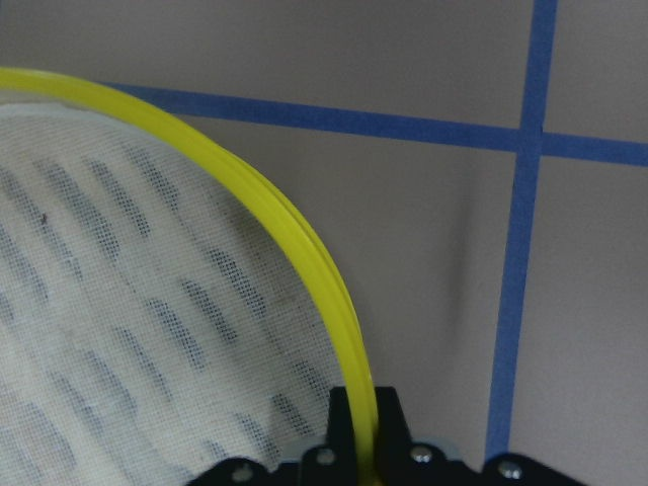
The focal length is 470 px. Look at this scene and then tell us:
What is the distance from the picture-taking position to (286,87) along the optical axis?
0.194 m

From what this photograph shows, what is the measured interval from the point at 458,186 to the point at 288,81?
0.083 m

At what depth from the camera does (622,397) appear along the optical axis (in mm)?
197

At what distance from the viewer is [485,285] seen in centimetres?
19.6

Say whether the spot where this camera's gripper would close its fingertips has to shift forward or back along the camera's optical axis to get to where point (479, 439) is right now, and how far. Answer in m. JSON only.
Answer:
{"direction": "forward", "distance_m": 0.038}

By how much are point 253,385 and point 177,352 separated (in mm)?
30

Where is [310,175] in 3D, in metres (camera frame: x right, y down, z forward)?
(-0.008, -0.027, 0.195)

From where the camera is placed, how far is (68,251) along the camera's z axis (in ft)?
0.542

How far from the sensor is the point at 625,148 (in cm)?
19.5

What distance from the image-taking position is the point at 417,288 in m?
0.196

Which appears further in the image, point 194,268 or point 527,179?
point 527,179

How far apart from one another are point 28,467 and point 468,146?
209mm

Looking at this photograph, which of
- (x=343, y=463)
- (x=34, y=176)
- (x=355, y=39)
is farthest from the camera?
(x=355, y=39)

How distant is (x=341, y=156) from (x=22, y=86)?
112mm

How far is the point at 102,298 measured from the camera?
0.168 m

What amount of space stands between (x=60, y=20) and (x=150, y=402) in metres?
0.161

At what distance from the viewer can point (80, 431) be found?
0.562ft

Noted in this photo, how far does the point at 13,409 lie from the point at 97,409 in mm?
30

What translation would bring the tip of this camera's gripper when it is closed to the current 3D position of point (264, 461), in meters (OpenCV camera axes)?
(-0.034, 0.018, 0.006)

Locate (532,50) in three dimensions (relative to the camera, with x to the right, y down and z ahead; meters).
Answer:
(0.084, -0.079, 0.195)

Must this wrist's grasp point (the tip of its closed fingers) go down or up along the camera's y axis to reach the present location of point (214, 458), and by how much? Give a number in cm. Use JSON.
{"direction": "down", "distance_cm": 1.8}

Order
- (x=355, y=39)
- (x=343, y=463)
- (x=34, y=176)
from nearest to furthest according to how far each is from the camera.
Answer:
(x=343, y=463), (x=34, y=176), (x=355, y=39)

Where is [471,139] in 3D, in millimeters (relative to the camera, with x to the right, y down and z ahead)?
(59, -42, 195)

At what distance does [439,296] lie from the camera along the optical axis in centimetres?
19.6

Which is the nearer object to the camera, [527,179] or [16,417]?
[16,417]

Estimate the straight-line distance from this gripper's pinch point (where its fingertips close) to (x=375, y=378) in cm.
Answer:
3.8
